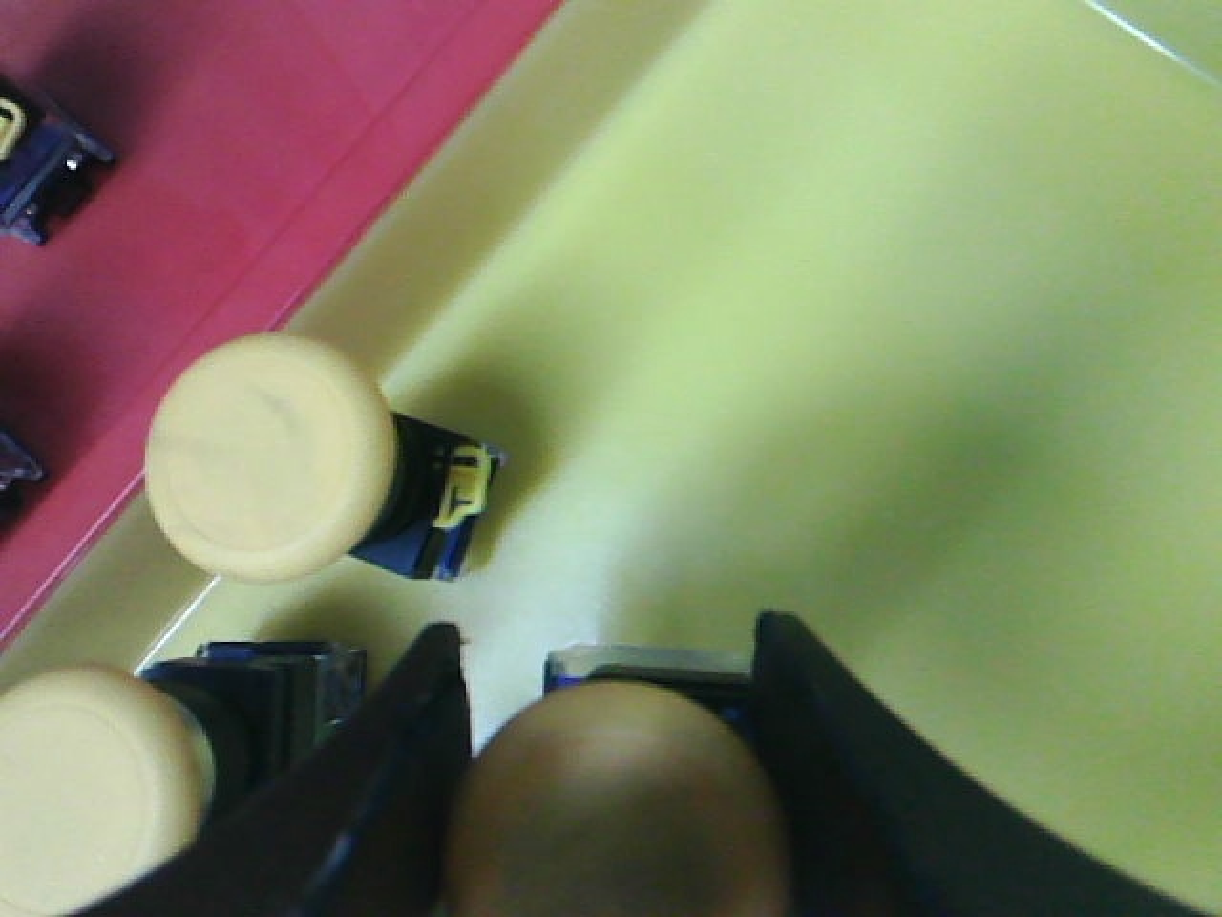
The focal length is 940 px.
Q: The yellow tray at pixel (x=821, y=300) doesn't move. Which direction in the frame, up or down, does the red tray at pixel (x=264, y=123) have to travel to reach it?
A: Down
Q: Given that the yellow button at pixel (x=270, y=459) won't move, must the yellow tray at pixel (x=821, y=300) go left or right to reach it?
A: Left
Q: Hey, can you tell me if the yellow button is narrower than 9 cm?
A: Yes
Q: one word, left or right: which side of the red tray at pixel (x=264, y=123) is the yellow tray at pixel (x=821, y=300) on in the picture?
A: Right
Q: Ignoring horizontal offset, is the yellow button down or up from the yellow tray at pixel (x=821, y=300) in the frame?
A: Down
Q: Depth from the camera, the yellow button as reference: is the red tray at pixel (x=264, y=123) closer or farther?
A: Farther
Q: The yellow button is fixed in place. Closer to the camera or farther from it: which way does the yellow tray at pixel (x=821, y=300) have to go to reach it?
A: Closer
